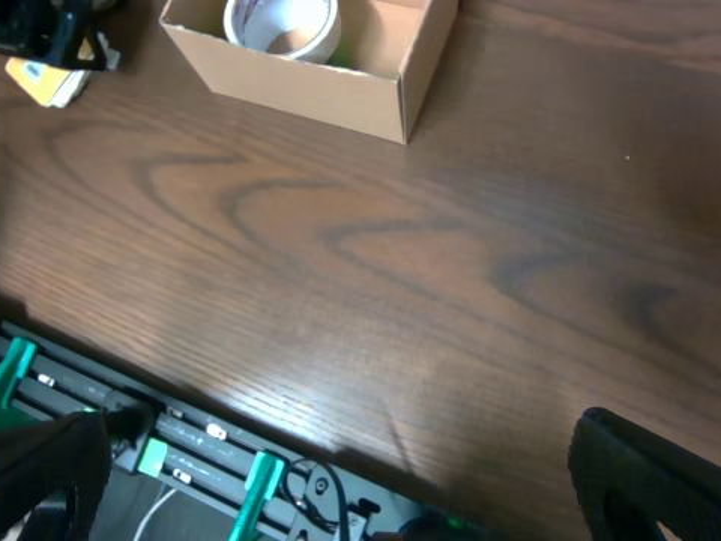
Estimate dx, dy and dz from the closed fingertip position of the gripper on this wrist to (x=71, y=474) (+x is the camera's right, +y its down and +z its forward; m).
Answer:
(-0.045, 0.001, -0.013)

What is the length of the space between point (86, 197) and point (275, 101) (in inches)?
7.85

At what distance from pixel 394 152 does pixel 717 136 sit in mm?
246

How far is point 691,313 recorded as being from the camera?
35.8 centimetres

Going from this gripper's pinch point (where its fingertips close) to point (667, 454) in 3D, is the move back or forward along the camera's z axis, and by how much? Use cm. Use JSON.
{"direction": "back", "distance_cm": 2.2}

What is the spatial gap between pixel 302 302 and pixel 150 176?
18.8 centimetres

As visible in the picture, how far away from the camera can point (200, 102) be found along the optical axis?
0.45 meters

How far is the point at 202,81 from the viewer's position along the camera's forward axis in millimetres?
451

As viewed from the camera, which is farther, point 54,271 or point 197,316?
point 54,271

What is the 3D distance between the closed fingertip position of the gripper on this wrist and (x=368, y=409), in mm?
284

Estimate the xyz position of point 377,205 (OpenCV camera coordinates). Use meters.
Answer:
(0.014, -0.054, 0.404)

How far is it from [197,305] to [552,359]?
282mm

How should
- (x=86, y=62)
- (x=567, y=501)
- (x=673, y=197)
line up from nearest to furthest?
(x=567, y=501), (x=673, y=197), (x=86, y=62)

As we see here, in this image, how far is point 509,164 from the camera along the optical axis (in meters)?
0.40

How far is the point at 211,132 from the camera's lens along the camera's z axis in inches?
17.24

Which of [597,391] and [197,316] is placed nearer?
[597,391]

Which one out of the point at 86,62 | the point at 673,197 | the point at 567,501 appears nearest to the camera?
the point at 567,501

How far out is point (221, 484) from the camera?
357mm

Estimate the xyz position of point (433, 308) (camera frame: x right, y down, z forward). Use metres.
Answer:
(0.056, 0.029, 0.380)

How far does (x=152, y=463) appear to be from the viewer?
0.36 meters

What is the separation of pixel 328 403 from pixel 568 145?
0.914ft

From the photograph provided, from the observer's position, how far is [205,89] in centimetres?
44.8

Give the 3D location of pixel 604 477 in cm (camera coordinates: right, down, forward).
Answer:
(4.2, 3.6, 8.6)

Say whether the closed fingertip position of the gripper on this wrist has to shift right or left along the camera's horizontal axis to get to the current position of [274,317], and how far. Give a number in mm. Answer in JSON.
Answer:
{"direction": "left", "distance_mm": 66}

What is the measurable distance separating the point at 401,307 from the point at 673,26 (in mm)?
320

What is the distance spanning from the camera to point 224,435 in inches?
14.32

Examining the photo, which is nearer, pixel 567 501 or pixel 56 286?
pixel 567 501
